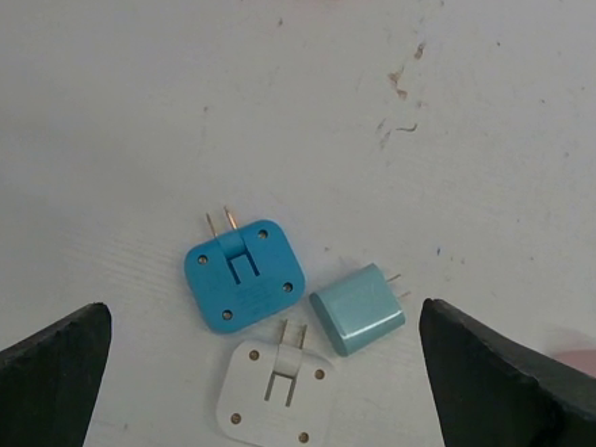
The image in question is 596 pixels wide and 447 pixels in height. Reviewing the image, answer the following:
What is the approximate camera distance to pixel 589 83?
1.375ft

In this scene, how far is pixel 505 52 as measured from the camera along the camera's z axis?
16.22 inches

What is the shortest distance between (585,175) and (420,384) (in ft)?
0.67

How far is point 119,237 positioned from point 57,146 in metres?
0.07

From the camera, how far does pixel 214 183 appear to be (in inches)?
13.45

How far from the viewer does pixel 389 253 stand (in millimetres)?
350

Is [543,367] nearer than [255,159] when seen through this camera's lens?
Yes

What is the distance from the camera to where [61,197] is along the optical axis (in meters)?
0.32

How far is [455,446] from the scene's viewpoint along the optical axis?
0.12 metres

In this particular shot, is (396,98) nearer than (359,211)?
No

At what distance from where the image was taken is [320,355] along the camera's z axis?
1.057 feet

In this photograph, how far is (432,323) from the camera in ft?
0.45

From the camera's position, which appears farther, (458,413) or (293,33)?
(293,33)

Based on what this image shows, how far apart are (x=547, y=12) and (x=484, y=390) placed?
1.390 feet

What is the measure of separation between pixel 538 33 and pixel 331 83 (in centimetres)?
18.5

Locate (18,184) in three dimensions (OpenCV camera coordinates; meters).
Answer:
(-0.171, -0.024, 0.320)

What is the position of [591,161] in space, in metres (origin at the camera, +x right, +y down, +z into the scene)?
(0.223, -0.047, 0.399)

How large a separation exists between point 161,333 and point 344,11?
0.27 meters

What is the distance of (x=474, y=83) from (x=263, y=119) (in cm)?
16.6

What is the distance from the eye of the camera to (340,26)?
1.281 feet

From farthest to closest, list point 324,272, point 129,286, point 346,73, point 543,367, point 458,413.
1. point 346,73
2. point 324,272
3. point 129,286
4. point 458,413
5. point 543,367

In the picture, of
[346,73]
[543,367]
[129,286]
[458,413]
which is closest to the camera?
[543,367]

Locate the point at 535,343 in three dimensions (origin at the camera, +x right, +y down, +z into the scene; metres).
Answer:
(0.159, 0.080, 0.351)
